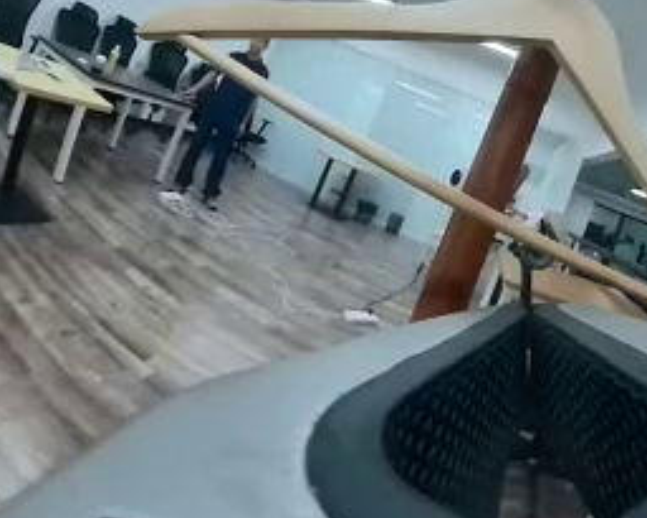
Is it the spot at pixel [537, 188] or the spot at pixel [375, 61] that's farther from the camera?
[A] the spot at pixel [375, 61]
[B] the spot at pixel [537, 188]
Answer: A
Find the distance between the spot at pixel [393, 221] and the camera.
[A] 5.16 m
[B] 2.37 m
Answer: A
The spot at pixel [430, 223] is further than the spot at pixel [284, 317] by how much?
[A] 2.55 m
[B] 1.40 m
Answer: A
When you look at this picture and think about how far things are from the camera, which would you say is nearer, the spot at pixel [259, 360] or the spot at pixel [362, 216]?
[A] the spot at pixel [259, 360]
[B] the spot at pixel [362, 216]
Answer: A
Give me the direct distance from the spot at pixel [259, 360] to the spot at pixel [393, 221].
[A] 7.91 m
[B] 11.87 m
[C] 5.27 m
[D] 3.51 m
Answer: D
